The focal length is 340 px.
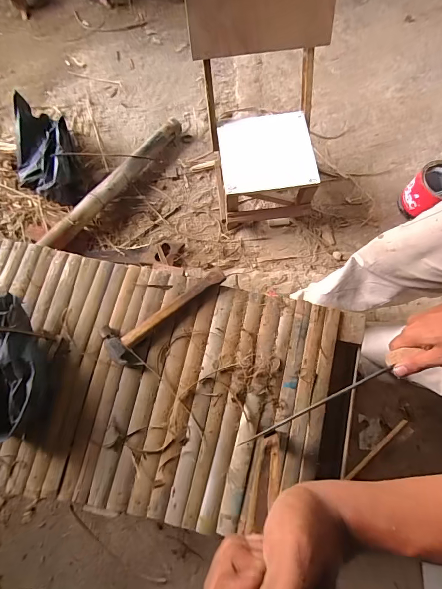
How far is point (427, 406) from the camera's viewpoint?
102.3cm

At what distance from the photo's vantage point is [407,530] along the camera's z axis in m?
0.211

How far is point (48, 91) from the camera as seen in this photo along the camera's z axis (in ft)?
4.325

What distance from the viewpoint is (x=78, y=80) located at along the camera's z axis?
1.357 m

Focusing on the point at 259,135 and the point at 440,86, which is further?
the point at 440,86

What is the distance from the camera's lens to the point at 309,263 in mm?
1175

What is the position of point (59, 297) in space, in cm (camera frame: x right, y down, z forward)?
(-29.8, 0.5, 62.0)

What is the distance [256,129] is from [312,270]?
0.493 m

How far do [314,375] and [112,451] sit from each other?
36.4cm

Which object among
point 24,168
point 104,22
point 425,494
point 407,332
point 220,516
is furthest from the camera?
point 104,22

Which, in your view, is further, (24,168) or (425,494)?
(24,168)

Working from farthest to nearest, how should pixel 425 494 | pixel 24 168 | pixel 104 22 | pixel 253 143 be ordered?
pixel 104 22
pixel 24 168
pixel 253 143
pixel 425 494

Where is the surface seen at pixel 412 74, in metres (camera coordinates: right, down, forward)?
(0.793, -0.907, 1.405)

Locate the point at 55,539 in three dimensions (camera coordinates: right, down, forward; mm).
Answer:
(-448, 664, 905)

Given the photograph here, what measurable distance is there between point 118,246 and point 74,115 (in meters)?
0.610

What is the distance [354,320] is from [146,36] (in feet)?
4.981

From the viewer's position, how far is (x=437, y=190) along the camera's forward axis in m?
1.113

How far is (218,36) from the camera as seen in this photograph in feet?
2.906

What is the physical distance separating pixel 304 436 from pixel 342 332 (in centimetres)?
19.7

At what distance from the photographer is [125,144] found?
1289 mm

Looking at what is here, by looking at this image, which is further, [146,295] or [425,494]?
[146,295]

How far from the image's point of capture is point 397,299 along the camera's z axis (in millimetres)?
742

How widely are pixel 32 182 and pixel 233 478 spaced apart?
1.177m
